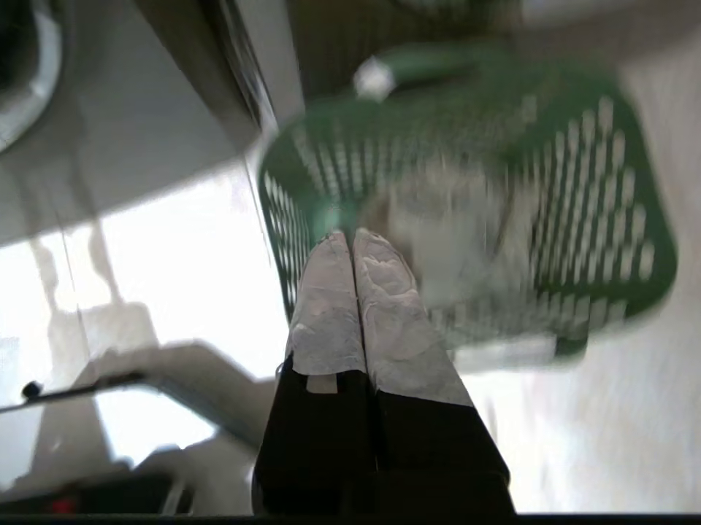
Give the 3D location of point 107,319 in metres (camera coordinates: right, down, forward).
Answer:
(-0.413, 0.096, 0.779)

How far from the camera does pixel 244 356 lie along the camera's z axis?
0.78 m

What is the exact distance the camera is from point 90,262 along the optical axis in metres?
0.79

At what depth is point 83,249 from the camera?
787mm

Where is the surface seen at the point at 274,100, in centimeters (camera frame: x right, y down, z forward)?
(-10.3, -22.0, 63.8)

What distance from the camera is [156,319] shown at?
78.0cm

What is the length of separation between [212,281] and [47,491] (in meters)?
0.37

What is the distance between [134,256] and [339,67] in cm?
46.8

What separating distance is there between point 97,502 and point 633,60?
966 millimetres

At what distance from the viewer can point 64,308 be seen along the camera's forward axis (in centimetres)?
77.8

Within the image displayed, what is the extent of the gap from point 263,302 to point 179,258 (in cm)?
16.3

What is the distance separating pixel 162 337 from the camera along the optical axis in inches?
30.63

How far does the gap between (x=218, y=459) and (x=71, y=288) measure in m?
0.42

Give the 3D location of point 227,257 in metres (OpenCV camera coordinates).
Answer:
(-0.207, -0.008, 0.789)

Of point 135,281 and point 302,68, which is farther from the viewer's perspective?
point 135,281

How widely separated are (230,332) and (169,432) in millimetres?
224

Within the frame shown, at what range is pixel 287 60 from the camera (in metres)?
0.55

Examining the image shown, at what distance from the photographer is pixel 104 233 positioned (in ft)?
2.59

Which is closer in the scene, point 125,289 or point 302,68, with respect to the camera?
point 302,68

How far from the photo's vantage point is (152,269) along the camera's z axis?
0.79 metres
